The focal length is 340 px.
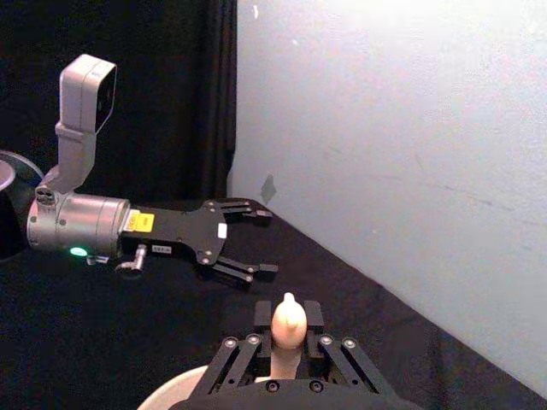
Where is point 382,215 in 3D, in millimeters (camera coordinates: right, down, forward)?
(171, 16, 520)

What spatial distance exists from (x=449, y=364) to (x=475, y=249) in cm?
13.5

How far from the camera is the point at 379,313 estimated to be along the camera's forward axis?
45.1 centimetres

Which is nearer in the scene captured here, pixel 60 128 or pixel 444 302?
pixel 60 128

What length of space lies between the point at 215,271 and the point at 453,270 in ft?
1.008

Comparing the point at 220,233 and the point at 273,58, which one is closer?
the point at 220,233

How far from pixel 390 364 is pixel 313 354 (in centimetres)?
28.7

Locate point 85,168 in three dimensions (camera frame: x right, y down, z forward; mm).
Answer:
(-151, -30, 270)

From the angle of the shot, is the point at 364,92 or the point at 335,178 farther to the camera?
the point at 335,178

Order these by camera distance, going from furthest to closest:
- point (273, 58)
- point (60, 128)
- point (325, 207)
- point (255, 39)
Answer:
1. point (255, 39)
2. point (273, 58)
3. point (325, 207)
4. point (60, 128)

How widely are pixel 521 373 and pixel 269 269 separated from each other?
12.06 inches

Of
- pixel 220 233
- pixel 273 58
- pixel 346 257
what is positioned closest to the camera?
pixel 220 233

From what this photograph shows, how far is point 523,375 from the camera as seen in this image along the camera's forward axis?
364 millimetres

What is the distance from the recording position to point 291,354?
0.148 meters

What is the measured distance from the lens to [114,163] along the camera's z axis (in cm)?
86.2

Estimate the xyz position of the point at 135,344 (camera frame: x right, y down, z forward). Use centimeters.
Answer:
(-15.1, 15.5, 37.0)

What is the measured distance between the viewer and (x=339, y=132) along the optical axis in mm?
587

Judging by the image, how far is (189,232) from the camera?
0.323 meters

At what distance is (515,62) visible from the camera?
34.8cm

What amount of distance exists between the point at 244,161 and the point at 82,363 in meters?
0.653

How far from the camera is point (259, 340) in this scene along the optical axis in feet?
0.440

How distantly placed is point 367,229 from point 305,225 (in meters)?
0.171

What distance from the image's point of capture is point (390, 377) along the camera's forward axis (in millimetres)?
351
